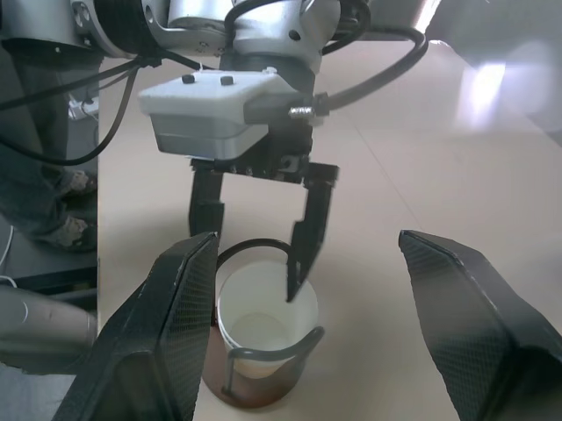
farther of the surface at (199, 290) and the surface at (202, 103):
surface at (202, 103)
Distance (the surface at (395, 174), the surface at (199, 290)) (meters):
0.476
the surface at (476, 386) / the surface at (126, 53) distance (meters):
0.268
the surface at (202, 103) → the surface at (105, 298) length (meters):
0.289
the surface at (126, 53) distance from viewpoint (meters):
0.241
